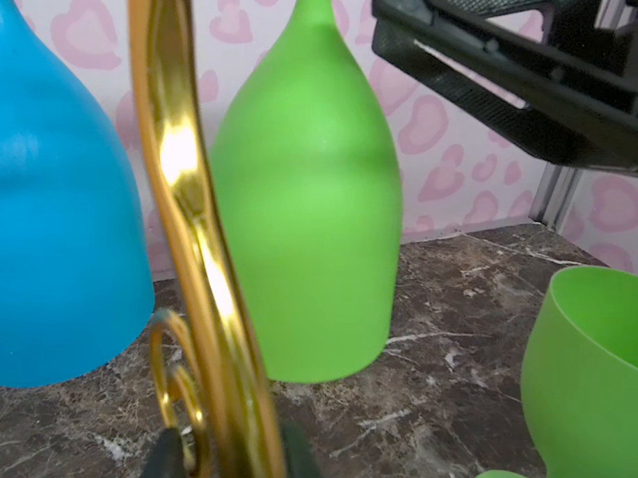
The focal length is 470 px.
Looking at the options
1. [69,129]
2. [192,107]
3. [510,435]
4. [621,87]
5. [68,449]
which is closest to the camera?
[192,107]

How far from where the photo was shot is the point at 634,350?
0.313 meters

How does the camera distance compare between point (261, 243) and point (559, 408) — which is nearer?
point (261, 243)

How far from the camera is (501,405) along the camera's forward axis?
0.437 metres

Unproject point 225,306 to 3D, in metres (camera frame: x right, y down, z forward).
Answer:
(-0.015, 0.009, 0.072)

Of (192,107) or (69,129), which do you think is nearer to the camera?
(192,107)

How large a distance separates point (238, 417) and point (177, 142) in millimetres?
41

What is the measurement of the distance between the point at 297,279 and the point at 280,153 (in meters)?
0.041

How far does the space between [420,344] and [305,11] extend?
0.374 meters

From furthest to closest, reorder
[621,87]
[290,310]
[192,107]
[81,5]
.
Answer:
[81,5] > [290,310] > [621,87] > [192,107]

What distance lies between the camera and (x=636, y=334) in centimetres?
31.0

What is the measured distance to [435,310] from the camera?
0.524 metres

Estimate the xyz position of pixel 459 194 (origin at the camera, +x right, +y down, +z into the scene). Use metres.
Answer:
(0.184, -0.061, 0.691)

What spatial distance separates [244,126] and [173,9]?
3.68 inches

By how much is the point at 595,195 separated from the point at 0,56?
76.9 centimetres

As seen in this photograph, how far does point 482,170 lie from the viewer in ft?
2.260

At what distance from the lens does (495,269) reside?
23.90 inches

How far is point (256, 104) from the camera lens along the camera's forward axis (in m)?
0.155

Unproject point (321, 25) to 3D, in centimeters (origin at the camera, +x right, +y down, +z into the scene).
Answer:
(0.0, -6.8, 15.5)

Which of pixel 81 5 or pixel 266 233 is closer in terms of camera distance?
pixel 266 233

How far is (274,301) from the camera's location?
167mm

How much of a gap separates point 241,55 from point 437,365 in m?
0.328

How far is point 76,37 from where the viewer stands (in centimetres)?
36.7
